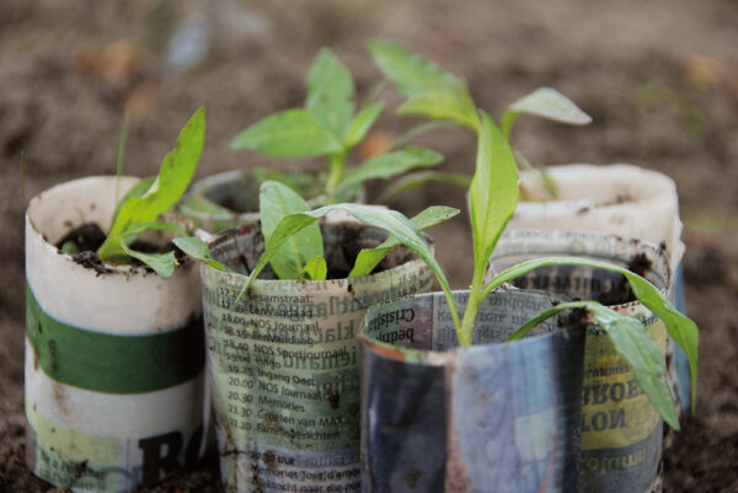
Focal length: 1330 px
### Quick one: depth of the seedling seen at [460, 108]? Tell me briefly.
Roughly 377 millimeters from the viewpoint.

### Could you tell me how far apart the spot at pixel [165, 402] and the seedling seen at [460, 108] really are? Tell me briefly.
Straight line: 116 millimeters.

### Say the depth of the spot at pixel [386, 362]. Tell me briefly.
About 283 millimeters from the camera.

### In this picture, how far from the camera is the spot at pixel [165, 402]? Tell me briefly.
342 millimeters, roughly.

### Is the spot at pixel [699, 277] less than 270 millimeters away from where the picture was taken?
No

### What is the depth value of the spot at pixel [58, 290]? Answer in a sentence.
It's about 331 millimeters away.

